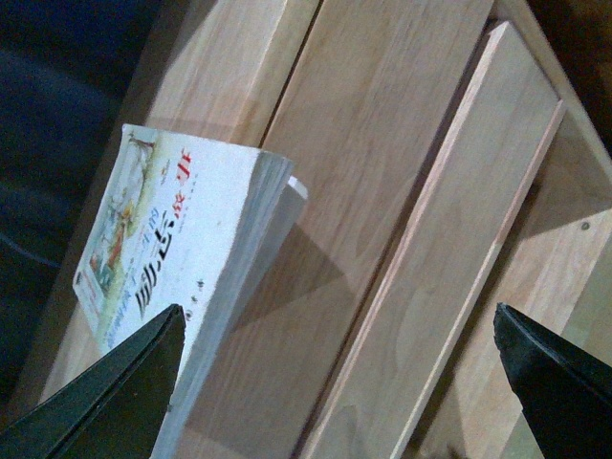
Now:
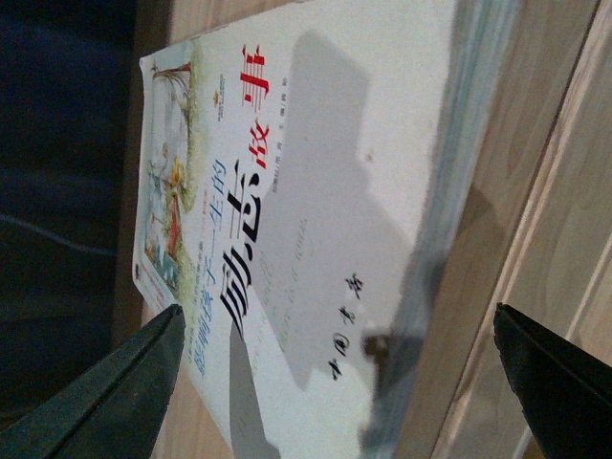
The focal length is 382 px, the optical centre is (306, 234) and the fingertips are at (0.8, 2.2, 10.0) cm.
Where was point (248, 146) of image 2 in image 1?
[172, 204]
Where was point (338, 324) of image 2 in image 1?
[189, 305]
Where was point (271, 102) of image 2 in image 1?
[188, 184]
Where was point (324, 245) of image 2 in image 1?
[193, 263]
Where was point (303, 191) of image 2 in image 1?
[191, 234]
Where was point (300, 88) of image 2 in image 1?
[202, 181]
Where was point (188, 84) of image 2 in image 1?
[150, 155]
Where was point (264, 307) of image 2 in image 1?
[158, 299]
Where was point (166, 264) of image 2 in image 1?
[104, 272]
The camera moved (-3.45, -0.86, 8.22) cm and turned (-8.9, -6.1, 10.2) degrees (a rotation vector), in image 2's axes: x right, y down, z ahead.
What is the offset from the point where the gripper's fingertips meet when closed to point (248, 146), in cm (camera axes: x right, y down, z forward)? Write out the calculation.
Same point in image 1: (172, 204)
Lens distortion: small
Corrected for the turn = (172, 204) rotated by (8.9, 6.1, -10.2) degrees = (206, 166)
Shift in x = 206 - 248 = -42 px
Pixels from centre = 206 - 306 = -100 px
Depth = (focal length · move right - pixels from centre · move ahead) / shift = (382 · (-3.45) - (-100) · 8.22) / (-42) = (-1317.9 - (-822)) / (-42) = -495.9 / (-42) = 11.8 cm
Right of the camera = (x - centre x) · depth / focal length = (248 - 306) · 11.8 / 382 = -1.8 cm
Down from the camera = (y - centre y) · depth / focal length = (146 - 234) · 11.8 / 382 = -2.7 cm
Offset = (right, down, depth) - fingertips = (-1.8, -2.7, 11.8) - (0.8, 2.2, 10.0) = (-2.6, -4.9, 1.8) cm
Would the fingertips close on that exact spot? no
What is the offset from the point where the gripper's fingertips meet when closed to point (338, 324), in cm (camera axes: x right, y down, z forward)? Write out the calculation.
Same point in image 1: (189, 305)
Lens distortion: small
Corrected for the turn = (189, 305) rotated by (8.9, 6.1, -10.2) degrees = (242, 259)
Shift in x = 242 - 338 = -96 px
Pixels from centre = 242 - 306 = -64 px
Depth = (focal length · move right - pixels from centre · move ahead) / shift = (382 · (-3.45) - (-64) · 8.22) / (-96) = (-1317.9 - (-526.08)) / (-96) = -791.82 / (-96) = 8.2 cm
Right of the camera = (x - centre x) · depth / focal length = (338 - 306) · 8.2 / 382 = 0.7 cm
Down from the camera = (y - centre y) · depth / focal length = (324 - 234) · 8.2 / 382 = 1.9 cm
Offset = (right, down, depth) - fingertips = (0.7, 1.9, 8.2) - (0.8, 2.2, 10.0) = (-0.1, -0.3, -1.8) cm
Would the fingertips close on that exact spot? maybe
